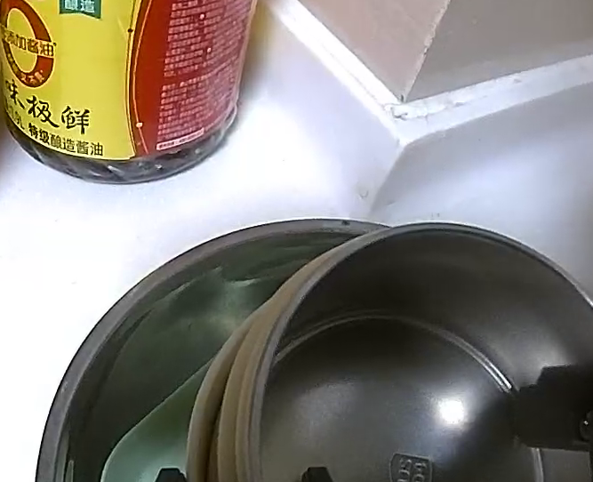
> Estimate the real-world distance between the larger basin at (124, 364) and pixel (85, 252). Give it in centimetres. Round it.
Around 7 centimetres.
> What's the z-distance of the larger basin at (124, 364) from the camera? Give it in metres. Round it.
Around 0.21 metres.
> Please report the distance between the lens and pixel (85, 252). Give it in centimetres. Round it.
Around 26 centimetres.
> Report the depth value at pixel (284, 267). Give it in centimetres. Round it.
Around 24 centimetres.
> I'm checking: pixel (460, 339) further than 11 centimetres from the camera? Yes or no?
Yes.
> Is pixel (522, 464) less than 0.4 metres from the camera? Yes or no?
Yes.
